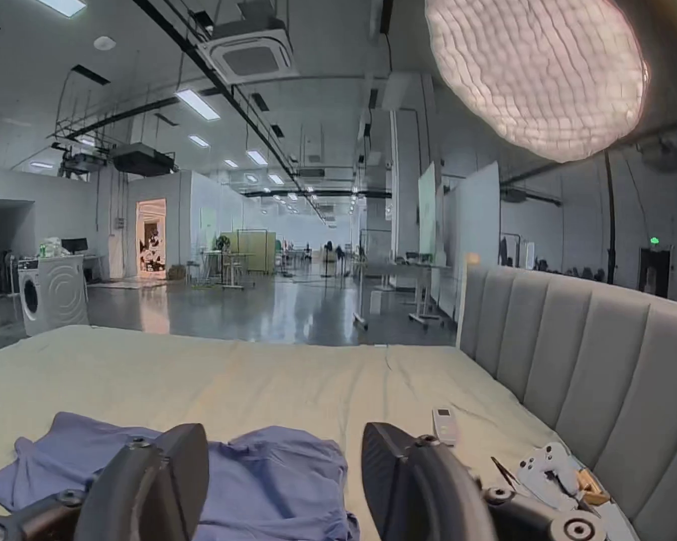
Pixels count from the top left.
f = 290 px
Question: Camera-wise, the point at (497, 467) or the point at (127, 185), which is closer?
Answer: The point at (497, 467)

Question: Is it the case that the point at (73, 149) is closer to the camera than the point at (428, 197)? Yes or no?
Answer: No

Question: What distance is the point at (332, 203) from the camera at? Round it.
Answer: 26 feet

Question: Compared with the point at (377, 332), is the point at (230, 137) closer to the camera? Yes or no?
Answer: No

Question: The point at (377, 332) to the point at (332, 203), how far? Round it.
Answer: 18 feet

